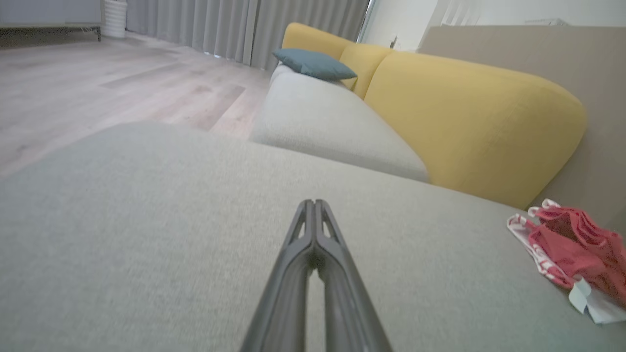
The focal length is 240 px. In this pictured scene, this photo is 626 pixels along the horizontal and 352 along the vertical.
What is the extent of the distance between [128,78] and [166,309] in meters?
2.01

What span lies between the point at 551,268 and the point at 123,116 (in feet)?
5.26

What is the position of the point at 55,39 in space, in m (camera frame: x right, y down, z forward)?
(-2.170, -1.241, 1.860)

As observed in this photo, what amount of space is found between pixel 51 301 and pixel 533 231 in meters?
0.62

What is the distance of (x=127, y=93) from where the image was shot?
139.1 centimetres

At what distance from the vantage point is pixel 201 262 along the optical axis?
21.2cm

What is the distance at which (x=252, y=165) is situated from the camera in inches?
14.74

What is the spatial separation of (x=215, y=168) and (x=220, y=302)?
0.661ft

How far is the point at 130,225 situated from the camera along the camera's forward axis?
0.22m

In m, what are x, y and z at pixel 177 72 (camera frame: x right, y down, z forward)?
(-1.186, -1.008, 2.066)

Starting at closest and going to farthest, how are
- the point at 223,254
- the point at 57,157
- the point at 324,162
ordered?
the point at 223,254 → the point at 57,157 → the point at 324,162

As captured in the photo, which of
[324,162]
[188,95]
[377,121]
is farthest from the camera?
[188,95]

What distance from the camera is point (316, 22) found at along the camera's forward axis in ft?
10.64

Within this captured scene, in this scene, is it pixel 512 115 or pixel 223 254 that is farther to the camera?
pixel 512 115

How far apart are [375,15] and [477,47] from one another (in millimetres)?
2116

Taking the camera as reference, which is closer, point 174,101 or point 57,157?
point 57,157

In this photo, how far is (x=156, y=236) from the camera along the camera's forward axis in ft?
0.73

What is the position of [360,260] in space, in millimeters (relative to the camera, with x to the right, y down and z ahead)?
(53, 82, 266)

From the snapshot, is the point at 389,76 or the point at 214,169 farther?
the point at 389,76

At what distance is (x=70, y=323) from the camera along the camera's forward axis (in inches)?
5.95

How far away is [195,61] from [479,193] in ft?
9.86

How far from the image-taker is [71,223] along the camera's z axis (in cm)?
21.0

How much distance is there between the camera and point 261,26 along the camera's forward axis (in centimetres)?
321.4
